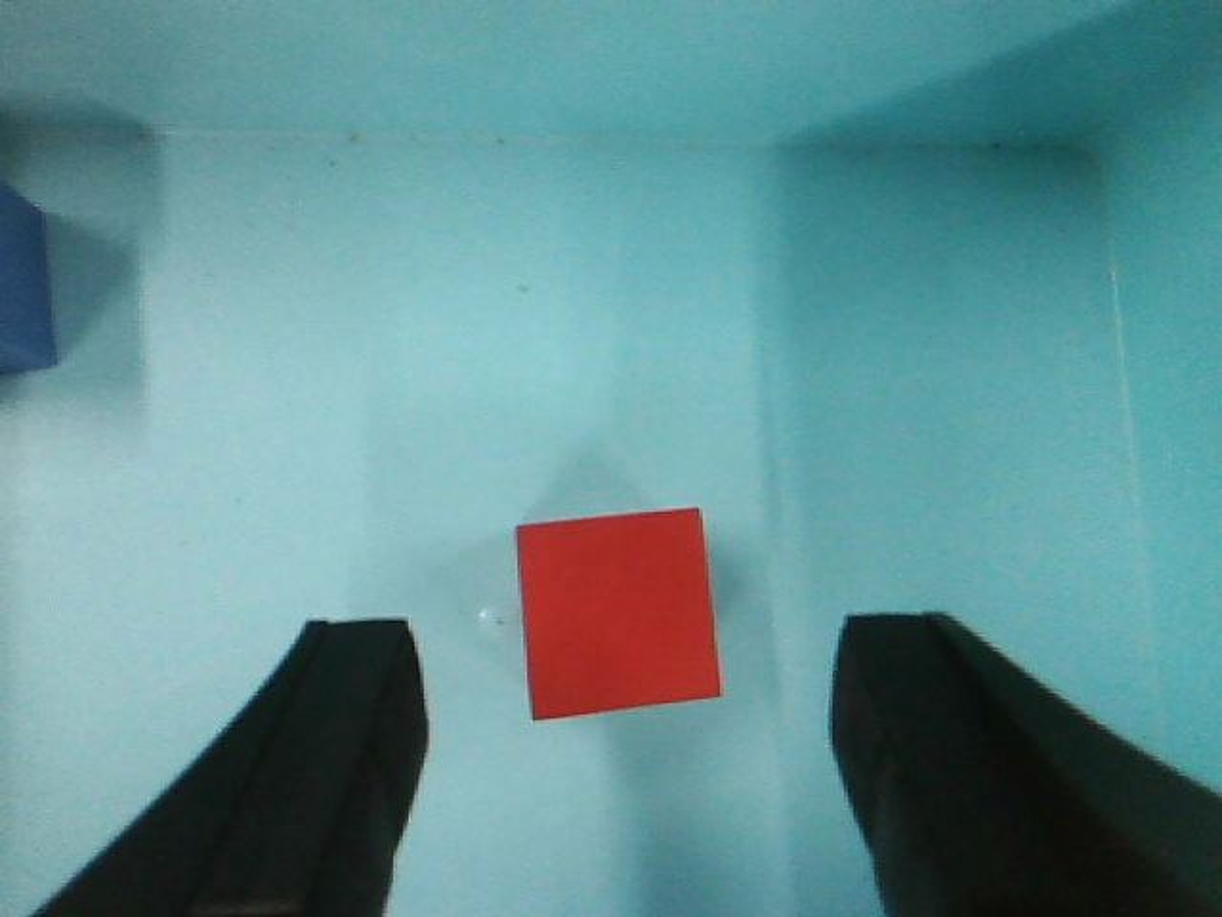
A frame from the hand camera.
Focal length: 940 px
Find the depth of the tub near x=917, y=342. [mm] 234 mm
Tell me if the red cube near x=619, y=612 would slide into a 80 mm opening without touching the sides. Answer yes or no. yes
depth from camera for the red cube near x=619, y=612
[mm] 172 mm
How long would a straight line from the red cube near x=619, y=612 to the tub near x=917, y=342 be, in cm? 11.1 cm
